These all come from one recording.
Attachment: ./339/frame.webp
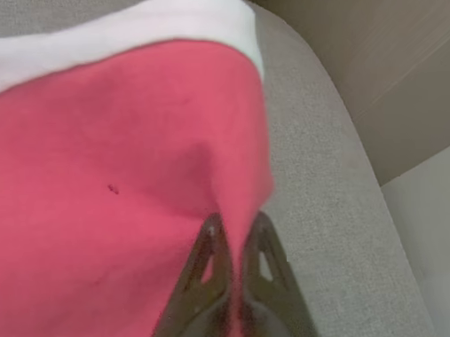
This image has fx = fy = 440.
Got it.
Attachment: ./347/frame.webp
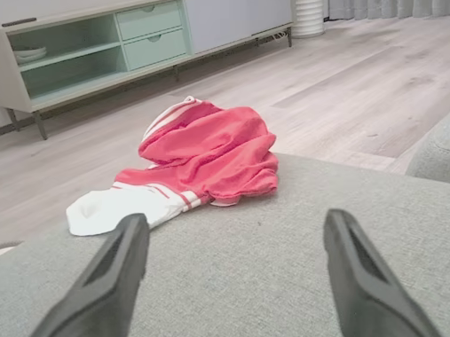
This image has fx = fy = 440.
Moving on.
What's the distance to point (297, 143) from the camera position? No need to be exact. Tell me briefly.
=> 153cm.
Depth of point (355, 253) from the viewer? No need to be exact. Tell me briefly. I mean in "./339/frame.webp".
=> 26cm, roughly.
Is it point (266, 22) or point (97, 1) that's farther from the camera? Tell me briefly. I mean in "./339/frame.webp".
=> That would be point (266, 22).
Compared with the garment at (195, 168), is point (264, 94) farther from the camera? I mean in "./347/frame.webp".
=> Yes.
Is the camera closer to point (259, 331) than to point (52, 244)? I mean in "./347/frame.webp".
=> Yes.
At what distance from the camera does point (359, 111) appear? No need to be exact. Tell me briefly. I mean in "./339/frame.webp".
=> Close to 39cm.
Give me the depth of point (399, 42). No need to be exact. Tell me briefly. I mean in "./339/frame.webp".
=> Around 36cm.
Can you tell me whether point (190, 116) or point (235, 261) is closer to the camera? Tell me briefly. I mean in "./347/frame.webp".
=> Point (235, 261), it seems.
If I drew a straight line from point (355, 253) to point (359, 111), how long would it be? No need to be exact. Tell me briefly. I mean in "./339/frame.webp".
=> Roughly 17cm.
